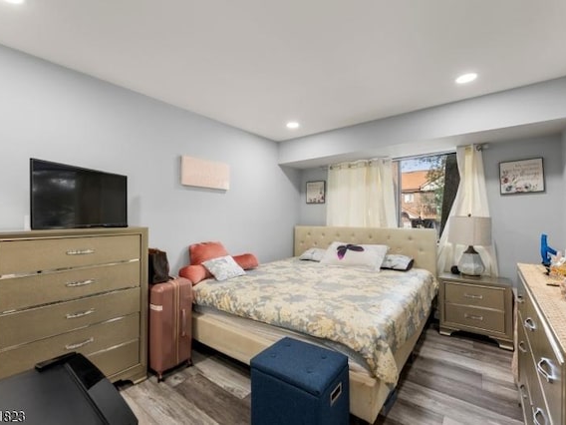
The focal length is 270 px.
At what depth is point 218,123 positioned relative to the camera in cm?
341

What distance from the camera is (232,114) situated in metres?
3.15

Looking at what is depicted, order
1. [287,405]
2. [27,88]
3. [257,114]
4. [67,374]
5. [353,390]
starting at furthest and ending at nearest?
[257,114]
[27,88]
[353,390]
[287,405]
[67,374]

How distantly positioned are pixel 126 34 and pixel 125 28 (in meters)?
0.06

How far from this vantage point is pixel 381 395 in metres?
1.61

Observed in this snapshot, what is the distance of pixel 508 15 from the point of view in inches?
61.4

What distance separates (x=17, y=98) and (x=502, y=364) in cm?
442

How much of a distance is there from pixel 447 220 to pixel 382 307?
2047 millimetres

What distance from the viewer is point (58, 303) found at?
5.90 feet

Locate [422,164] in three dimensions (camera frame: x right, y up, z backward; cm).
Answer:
(192, 67, -367)

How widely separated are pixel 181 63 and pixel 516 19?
2.26 m

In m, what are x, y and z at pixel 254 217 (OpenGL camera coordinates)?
(-0.40, -0.08, -3.89)

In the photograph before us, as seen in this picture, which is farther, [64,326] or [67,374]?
[64,326]

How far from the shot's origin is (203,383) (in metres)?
2.15

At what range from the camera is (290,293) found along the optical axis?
7.46 ft

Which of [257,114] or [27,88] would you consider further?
[257,114]

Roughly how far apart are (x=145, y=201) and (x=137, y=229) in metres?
0.59

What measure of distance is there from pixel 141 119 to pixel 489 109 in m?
3.37

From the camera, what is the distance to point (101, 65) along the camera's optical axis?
85.9 inches

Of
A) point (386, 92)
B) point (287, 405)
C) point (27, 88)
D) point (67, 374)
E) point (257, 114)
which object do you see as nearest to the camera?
point (67, 374)

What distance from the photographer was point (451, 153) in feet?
11.2

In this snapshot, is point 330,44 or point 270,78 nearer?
point 330,44

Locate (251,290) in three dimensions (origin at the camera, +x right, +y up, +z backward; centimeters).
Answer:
(-27, -68, -236)
